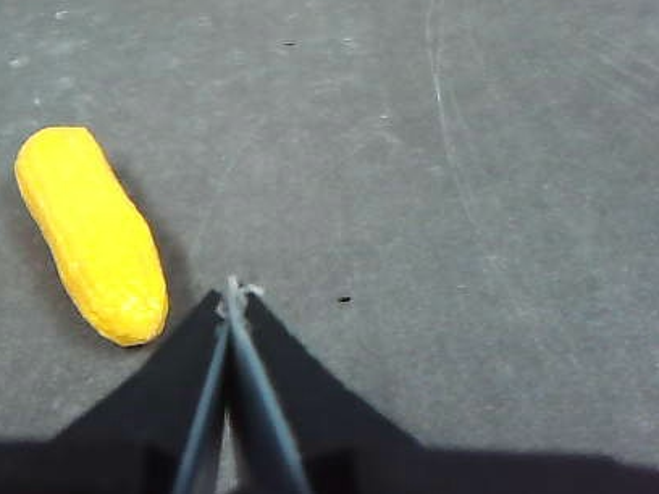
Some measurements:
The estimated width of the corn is 4cm.
